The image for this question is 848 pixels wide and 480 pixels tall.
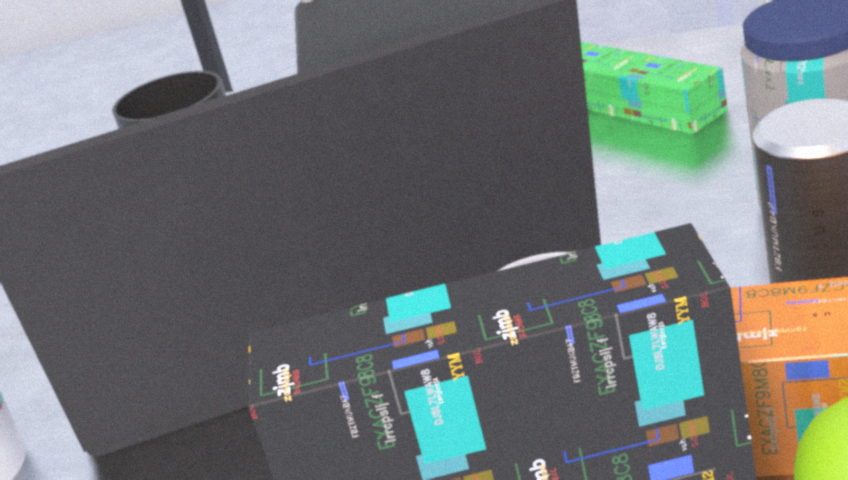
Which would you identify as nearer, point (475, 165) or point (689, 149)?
point (475, 165)

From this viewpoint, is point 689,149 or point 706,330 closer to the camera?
point 706,330

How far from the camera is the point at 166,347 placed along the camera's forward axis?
0.823m

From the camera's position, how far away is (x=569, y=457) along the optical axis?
2.034 ft

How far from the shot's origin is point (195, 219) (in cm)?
77.4

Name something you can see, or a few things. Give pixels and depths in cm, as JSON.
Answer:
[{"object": "laptop", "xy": [292, 212], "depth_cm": 79.1}]

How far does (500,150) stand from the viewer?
31.84 inches

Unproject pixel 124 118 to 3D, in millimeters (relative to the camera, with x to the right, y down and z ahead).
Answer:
(-236, -96, 1107)

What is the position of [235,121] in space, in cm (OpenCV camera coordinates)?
(-10.0, -6.3, 74.3)

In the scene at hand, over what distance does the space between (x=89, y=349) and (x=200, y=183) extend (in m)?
0.127

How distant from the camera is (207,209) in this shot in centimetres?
77.2

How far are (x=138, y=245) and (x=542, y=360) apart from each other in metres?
0.278

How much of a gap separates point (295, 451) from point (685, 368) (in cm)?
17.2

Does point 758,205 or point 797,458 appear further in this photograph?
point 758,205

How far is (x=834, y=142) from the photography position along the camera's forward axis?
2.449ft

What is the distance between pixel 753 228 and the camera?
0.923 metres

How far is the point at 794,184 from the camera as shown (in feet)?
2.491

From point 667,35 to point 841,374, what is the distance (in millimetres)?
606
